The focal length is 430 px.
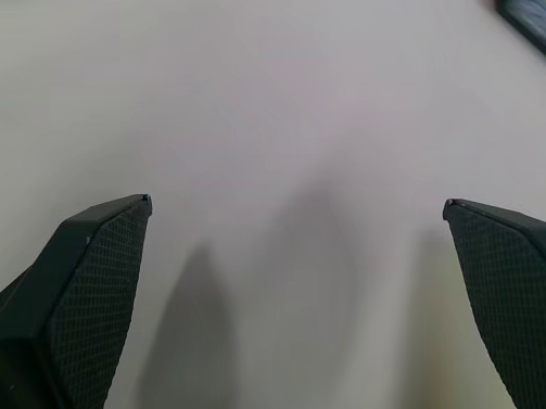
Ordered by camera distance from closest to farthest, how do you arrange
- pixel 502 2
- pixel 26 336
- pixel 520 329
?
pixel 26 336, pixel 520 329, pixel 502 2

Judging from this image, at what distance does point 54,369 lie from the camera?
58 millimetres

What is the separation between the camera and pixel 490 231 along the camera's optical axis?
0.08 m

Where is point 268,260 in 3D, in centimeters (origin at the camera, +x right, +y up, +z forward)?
(-0.1, -1.5, 11.5)

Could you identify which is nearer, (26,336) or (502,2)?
(26,336)

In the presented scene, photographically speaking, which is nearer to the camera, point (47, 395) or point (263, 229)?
point (47, 395)

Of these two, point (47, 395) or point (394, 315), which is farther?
point (394, 315)

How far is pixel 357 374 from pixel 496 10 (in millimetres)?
212

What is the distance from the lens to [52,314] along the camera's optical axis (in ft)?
0.19

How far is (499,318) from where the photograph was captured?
8.2 centimetres

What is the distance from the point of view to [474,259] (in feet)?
0.30

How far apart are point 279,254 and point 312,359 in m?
0.03

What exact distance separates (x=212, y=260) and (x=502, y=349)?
6.7 cm

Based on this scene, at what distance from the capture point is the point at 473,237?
3.57 inches

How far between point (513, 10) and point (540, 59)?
0.100 feet

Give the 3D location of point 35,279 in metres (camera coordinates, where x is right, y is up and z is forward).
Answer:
(-0.035, -0.011, 0.062)

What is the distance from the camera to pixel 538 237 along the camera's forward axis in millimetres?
71

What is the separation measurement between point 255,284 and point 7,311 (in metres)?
0.06

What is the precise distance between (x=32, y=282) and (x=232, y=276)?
57 mm

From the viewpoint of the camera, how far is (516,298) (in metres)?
0.08

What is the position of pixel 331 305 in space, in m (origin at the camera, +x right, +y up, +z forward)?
(0.015, -0.026, 0.112)

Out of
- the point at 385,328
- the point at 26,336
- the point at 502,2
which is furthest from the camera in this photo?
the point at 502,2

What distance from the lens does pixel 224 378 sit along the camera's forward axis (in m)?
0.10
